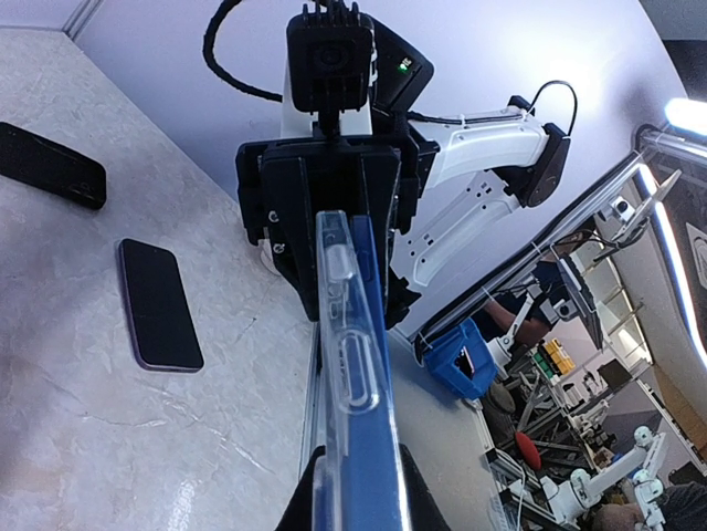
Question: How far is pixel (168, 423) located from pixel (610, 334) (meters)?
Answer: 4.822 m

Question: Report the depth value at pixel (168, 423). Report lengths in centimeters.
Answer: 27.2 cm

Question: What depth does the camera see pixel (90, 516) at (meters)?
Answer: 0.168 m

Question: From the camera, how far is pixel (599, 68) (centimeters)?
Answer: 62.1 cm

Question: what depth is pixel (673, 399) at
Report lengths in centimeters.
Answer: 284.4 cm

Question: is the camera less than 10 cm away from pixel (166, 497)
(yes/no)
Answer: No

